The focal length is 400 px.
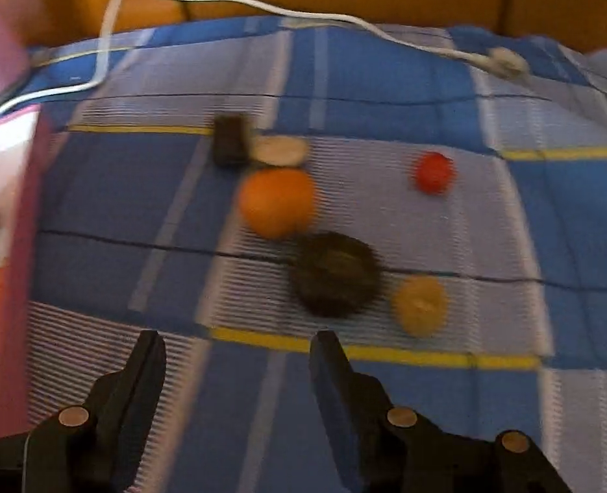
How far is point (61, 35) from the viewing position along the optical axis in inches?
17.30

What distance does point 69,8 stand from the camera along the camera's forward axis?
40.6 centimetres

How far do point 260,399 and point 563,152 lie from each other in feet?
0.864

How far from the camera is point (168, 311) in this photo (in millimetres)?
193

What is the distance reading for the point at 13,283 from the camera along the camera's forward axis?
17.2cm

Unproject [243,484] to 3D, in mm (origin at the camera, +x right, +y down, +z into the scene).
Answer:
(-20, 97, 140)

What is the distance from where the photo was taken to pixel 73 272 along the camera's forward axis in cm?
20.6

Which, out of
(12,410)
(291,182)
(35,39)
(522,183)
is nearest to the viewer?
(12,410)

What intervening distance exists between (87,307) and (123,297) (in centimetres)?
2.2

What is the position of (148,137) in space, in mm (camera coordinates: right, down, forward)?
(-117, -84, 281)

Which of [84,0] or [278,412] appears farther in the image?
[84,0]

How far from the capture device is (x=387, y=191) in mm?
243

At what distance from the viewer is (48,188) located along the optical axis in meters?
0.249

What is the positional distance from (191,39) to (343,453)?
1.391 feet

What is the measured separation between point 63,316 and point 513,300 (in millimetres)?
243

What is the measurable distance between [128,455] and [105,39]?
36.5cm

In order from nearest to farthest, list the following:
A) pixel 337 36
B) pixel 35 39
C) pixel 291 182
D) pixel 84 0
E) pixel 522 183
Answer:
1. pixel 291 182
2. pixel 522 183
3. pixel 337 36
4. pixel 84 0
5. pixel 35 39

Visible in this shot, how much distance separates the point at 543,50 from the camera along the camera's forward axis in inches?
14.43

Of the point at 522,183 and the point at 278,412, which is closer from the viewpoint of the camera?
the point at 278,412

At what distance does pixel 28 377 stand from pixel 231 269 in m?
0.125

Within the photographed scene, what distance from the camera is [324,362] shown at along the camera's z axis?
0.095m

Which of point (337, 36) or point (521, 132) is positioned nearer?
point (521, 132)

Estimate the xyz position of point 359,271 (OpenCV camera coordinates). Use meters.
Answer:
(0.026, 0.011, 0.183)
